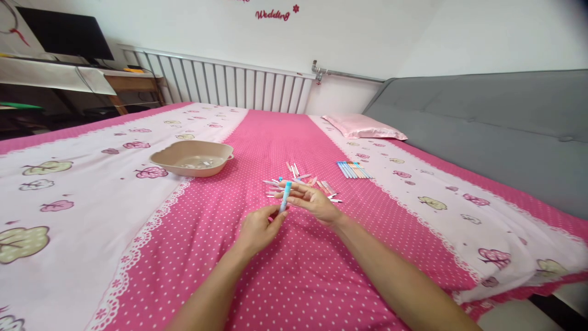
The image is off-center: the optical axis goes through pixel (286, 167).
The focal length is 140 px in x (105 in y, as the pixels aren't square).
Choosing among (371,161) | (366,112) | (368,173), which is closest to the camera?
(368,173)

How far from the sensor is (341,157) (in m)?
0.775

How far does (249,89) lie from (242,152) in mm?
1409

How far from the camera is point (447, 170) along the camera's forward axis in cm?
77.1

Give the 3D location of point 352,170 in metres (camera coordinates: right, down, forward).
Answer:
(0.296, 0.018, 0.646)

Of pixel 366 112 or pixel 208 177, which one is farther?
pixel 366 112

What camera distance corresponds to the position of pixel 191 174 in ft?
1.545

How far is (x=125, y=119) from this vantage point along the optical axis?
86.5 cm

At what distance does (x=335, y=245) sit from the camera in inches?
12.65

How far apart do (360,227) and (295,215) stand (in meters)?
0.168

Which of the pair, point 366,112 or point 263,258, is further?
point 366,112

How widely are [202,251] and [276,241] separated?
14.2 cm

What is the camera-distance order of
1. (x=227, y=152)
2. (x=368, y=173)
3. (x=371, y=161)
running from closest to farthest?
(x=227, y=152) → (x=368, y=173) → (x=371, y=161)

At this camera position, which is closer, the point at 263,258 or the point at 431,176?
the point at 263,258

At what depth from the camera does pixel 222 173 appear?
1.648ft

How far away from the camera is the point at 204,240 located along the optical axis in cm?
28.9

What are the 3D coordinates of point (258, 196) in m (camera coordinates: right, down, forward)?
(-0.085, 0.113, 0.431)

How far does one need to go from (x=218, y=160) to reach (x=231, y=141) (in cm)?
24.9

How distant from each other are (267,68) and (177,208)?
5.917ft

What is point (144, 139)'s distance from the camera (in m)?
0.659

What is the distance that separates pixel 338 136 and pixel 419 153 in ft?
1.793

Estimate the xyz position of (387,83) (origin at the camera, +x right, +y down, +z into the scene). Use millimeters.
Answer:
(1049, -1155, 1508)

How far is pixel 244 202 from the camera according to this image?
39.8 centimetres
